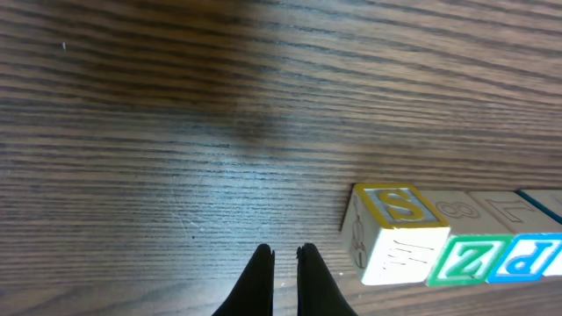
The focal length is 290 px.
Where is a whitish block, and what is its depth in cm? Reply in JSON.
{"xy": [395, 228], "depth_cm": 10.3}
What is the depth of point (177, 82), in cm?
9.5
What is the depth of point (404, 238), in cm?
10.5
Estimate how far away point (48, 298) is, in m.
0.13
